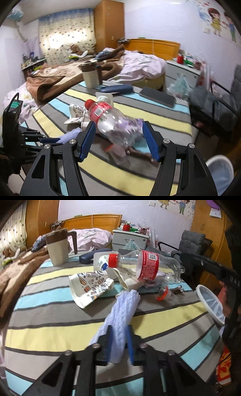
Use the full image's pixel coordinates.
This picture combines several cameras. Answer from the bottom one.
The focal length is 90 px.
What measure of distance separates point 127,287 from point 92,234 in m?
0.989

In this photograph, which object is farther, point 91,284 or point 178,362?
point 91,284

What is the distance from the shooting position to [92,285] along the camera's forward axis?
0.599 feet

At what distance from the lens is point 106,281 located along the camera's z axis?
0.186 metres

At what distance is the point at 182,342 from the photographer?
13.5 centimetres

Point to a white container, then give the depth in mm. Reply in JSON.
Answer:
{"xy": [102, 260], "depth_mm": 207}

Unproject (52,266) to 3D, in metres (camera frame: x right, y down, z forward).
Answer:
(-0.247, -0.136, 0.255)

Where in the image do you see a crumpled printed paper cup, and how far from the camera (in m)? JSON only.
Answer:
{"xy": [88, 287], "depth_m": 0.180}

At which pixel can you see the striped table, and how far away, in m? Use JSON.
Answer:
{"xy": [45, 332], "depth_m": 0.115}

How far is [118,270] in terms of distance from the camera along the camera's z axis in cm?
16.4

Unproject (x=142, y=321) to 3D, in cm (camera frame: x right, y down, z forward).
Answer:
(4.2, 3.1, 16.0)

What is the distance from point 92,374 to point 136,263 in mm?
163

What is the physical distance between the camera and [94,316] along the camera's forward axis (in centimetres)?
15.5

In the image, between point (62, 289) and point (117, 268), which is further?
point (62, 289)

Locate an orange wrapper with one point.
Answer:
(162,294)

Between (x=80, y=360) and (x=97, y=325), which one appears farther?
(x=97, y=325)

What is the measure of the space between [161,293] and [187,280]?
0.681 meters

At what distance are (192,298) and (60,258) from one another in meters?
0.469

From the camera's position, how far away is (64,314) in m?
0.147

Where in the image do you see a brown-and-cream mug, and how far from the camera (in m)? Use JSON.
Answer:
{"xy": [57, 248], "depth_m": 0.217}

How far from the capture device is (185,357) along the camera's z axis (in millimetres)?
113

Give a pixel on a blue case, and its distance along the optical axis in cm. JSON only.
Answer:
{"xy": [87, 258], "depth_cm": 26.9}

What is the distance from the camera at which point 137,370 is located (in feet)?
0.335
